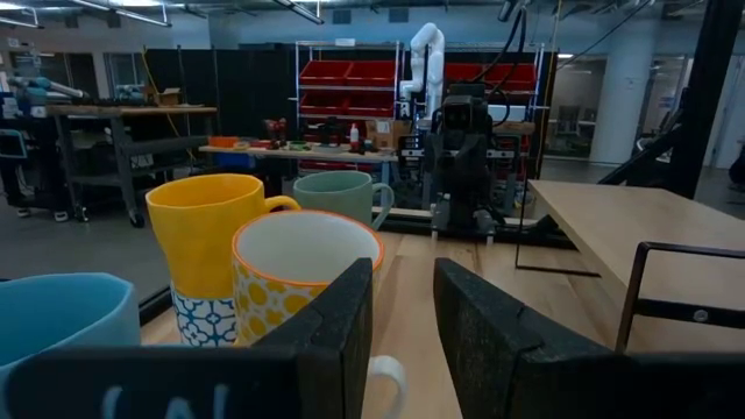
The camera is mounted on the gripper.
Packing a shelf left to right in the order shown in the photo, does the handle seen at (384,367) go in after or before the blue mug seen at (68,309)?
after
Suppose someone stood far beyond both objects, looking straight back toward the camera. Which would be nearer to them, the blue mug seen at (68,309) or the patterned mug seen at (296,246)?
the patterned mug
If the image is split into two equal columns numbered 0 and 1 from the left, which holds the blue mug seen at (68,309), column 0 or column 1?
column 0
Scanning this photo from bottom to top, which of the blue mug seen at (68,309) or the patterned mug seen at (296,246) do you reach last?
the patterned mug
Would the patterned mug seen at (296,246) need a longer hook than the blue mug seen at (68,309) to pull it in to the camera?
yes
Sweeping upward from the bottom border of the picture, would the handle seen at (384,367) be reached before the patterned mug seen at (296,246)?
yes
